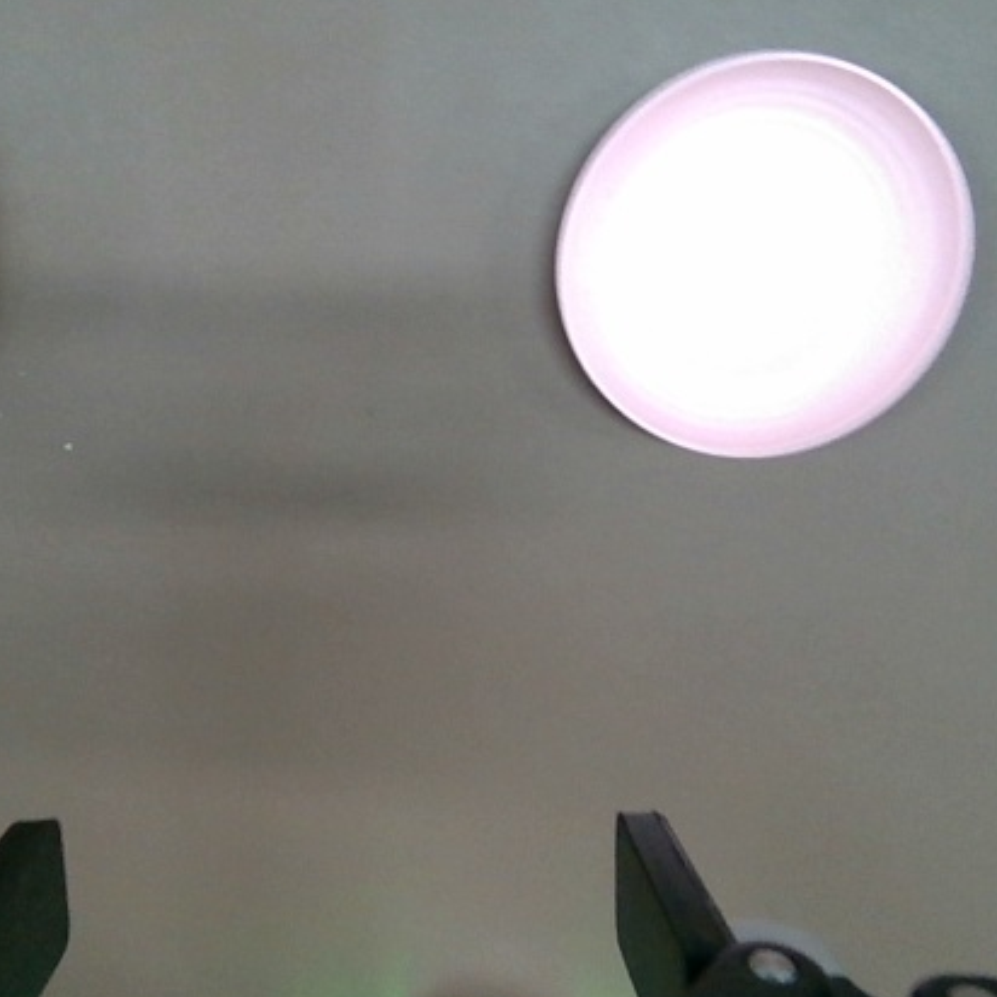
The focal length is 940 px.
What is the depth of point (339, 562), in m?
0.573
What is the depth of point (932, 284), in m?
0.461
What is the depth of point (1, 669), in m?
0.635
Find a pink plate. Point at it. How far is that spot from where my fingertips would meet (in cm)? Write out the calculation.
Where the fingertips would meet: pixel (340, 831), depth ≈ 16.4 cm
Pink plate: pixel (765, 238), depth ≈ 47.2 cm
Ahead = object depth − fingertip depth = 47.2 − 16.4 = 30.8 cm
Right of the fingertips ≈ 19.5 cm
Down from the fingertips ≈ -18.7 cm
Total distance = √(ahead² + right² + down²) = √(30.8² + 19.5² + (-18.7)²) = 41.0 cm
